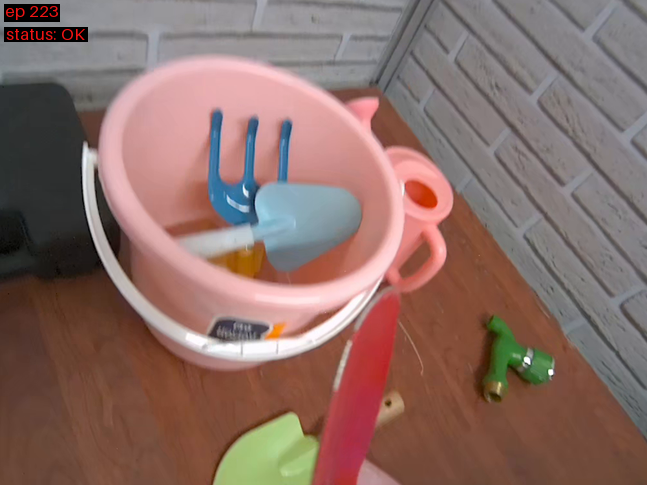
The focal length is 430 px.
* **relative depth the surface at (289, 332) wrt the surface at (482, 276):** -11 inches.
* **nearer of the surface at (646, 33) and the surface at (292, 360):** The surface at (292, 360).
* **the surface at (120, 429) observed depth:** 14 inches.
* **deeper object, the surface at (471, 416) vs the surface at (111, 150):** The surface at (471, 416).
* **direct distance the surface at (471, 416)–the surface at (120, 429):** 14 inches.
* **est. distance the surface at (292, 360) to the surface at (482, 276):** 13 inches.
